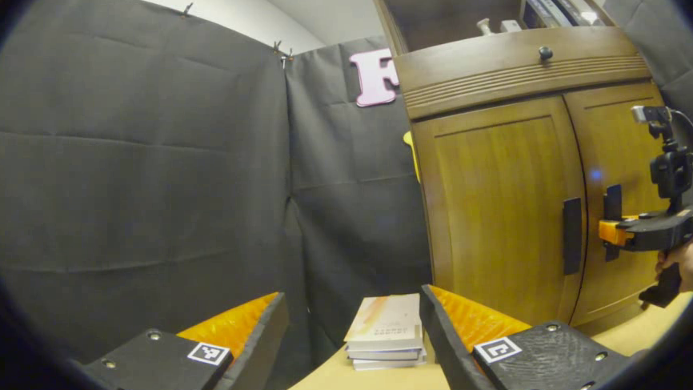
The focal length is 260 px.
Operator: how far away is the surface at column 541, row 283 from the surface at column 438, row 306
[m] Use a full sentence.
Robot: The surface at column 438, row 306 and the surface at column 541, row 283 sit about 0.39 m from each other.
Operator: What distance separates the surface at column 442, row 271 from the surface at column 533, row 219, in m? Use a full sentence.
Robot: The actual distance between the surface at column 442, row 271 and the surface at column 533, row 219 is close to 0.19 m.
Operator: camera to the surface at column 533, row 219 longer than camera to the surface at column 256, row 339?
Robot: yes
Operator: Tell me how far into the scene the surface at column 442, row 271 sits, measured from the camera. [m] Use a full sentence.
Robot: From the lens, the surface at column 442, row 271 is about 0.42 m away.
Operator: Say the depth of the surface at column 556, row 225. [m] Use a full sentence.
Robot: The surface at column 556, row 225 is at a depth of 0.32 m.
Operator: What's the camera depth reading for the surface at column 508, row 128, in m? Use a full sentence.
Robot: The camera's distance to the surface at column 508, row 128 comes out to 0.34 m.
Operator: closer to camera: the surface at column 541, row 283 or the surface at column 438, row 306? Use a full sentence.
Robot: Of the surface at column 541, row 283 and the surface at column 438, row 306, the one in front from the camera's view is the surface at column 438, row 306.
